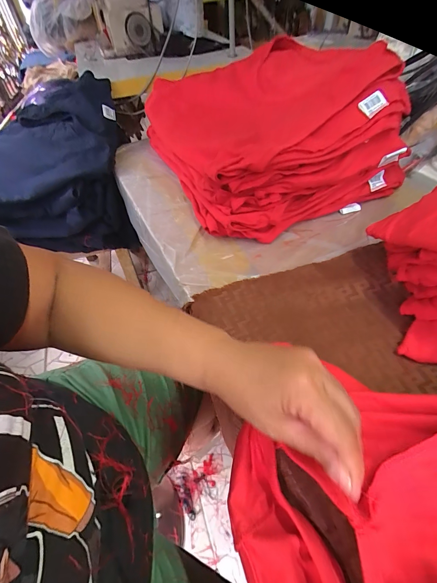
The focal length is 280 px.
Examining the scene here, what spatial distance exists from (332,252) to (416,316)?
142 millimetres

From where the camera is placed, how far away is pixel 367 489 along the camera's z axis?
0.194 meters

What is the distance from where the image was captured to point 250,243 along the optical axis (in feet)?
1.417

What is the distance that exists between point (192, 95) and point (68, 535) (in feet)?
2.379

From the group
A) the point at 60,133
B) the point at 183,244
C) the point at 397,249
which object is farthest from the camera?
the point at 60,133

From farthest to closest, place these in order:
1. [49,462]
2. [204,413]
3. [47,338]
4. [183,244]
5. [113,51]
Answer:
[113,51], [204,413], [183,244], [47,338], [49,462]

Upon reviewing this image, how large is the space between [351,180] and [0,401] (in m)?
0.508

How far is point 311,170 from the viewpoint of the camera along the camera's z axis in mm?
414

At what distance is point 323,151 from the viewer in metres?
0.404

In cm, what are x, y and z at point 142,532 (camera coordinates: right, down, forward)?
(-7.4, 23.3, 26.7)

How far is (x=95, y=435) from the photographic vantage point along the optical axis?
0.286 metres

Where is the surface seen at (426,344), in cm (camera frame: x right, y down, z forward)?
(22.1, 5.7, 29.4)

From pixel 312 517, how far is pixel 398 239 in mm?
292

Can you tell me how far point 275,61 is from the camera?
58.0cm

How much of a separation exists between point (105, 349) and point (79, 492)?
4.15 inches

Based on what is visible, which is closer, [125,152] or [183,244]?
[183,244]

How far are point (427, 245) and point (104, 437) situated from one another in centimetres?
38.9

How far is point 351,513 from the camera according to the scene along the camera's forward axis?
0.594 feet

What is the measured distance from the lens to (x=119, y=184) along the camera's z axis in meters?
0.606

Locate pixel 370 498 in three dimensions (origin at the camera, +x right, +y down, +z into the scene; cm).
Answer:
(10.5, 14.3, 19.1)

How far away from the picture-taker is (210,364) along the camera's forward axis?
211mm

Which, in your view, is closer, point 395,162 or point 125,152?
point 395,162

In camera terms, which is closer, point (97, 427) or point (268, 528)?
point (268, 528)
